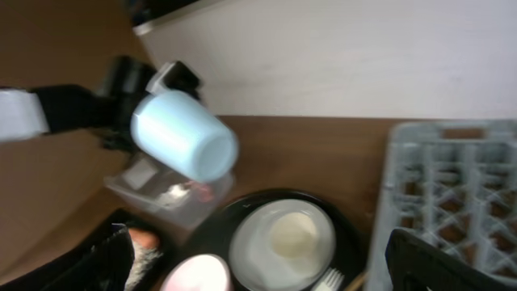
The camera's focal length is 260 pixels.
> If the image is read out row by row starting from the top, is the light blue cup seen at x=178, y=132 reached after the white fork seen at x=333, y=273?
no
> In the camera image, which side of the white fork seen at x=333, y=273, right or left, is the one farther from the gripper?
right
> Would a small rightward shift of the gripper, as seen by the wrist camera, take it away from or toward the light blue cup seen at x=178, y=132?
away from
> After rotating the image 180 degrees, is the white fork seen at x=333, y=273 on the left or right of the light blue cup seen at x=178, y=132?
left
